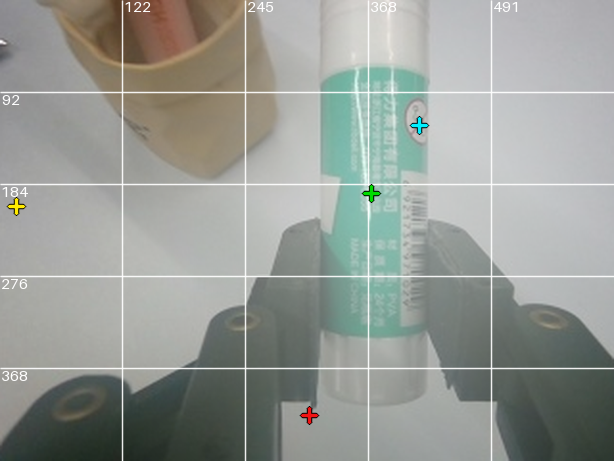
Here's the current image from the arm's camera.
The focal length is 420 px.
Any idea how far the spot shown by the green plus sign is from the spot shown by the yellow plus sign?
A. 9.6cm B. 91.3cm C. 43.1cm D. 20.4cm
D.
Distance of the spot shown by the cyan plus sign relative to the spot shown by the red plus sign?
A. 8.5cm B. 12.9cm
B.
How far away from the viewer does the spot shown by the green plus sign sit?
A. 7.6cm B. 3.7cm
A.
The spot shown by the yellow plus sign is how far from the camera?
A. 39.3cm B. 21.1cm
B.
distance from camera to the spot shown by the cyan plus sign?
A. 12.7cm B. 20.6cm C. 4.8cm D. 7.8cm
D.
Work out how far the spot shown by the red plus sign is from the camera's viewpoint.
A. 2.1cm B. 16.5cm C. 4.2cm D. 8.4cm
B.
